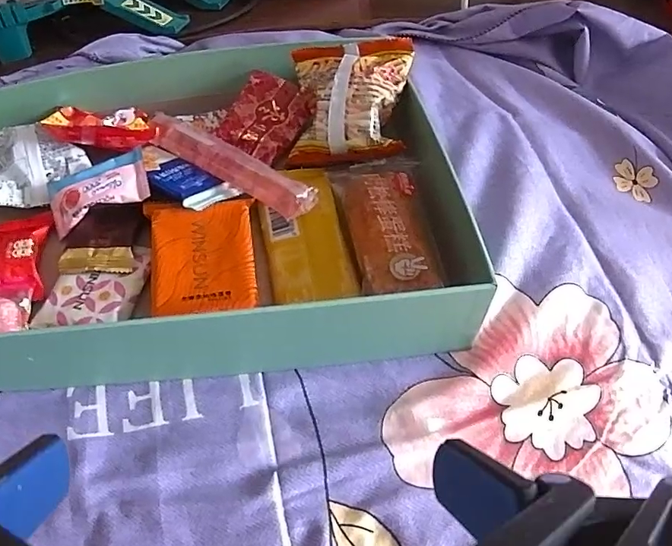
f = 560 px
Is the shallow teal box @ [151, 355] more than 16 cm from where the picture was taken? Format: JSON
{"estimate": true}
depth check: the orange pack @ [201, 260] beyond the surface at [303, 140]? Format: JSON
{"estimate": false}
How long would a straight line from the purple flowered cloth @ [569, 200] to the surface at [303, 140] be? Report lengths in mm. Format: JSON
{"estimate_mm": 197}
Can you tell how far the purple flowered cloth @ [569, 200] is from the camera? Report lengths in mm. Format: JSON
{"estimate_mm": 389}
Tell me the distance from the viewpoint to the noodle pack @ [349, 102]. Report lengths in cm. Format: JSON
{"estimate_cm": 35.2}
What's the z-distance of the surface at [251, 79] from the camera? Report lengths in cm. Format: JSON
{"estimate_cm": 41.0}
